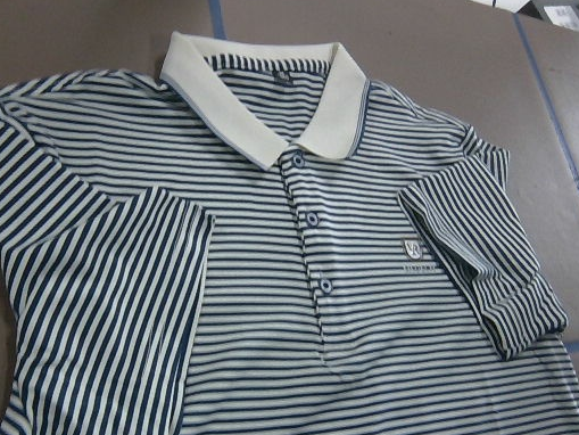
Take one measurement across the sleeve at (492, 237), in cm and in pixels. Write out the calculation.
Physical size: about 16.6 cm
Edges: (446, 167), (555, 332)
Size in pixels = sqrt((555 - 446)^2 + (332 - 167)^2) = 198 px
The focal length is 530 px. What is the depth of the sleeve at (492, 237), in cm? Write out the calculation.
Distance from the camera = focal length * physical size / size in pixels = 530 * 16.6 / 198 = 44.4 cm
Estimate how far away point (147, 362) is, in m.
0.30
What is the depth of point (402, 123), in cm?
46.8
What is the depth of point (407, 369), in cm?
38.4
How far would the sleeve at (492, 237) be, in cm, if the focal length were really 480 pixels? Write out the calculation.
Distance from the camera = focal length * physical size / size in pixels = 480 * 16.6 / 198 = 40.2 cm
